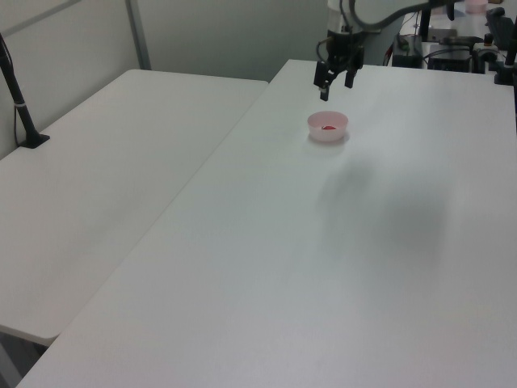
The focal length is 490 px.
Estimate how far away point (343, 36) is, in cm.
110.5
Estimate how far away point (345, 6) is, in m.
1.046
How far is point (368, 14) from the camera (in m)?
0.938
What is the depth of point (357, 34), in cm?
111.5
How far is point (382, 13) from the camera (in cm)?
92.9
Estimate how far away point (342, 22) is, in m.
1.068
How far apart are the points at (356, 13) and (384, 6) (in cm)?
5.5
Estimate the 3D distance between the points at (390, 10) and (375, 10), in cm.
2.8
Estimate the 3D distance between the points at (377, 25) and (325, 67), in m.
0.193
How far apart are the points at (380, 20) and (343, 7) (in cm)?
13.6
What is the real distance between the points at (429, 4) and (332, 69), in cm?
30.1
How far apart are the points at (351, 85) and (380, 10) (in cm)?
32.3
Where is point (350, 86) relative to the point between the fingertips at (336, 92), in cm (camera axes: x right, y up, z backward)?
3.9, 1.7, -1.2
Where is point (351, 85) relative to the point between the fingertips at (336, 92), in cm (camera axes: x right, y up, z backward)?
4.0, 2.0, -0.9
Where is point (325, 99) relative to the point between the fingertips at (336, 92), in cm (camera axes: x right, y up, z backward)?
-3.1, -2.4, 3.2
